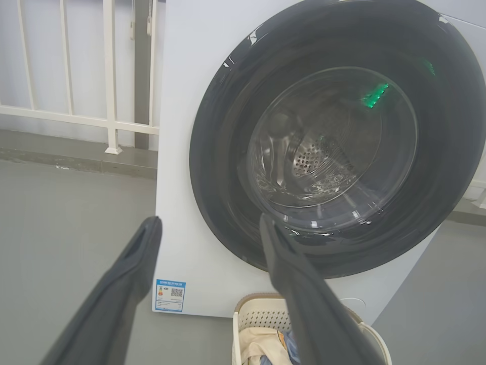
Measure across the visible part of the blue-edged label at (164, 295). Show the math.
Real size ≈ 6.3 cm
Opposite edges: (155, 294), (183, 297)
Apparent size = √((183 - 155)² + (297 - 294)²) = 28 px
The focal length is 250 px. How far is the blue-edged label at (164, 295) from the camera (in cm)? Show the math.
Distance = focal length × real size / apparent size = 250 × 6.3 / 28 = 56.2 cm
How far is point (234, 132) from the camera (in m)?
0.392
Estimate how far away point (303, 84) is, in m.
0.387
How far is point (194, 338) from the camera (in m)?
0.560
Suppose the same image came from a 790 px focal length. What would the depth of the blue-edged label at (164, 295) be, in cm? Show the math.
Distance = focal length × real size / apparent size = 790 × 6.3 / 28 = 177.8 cm
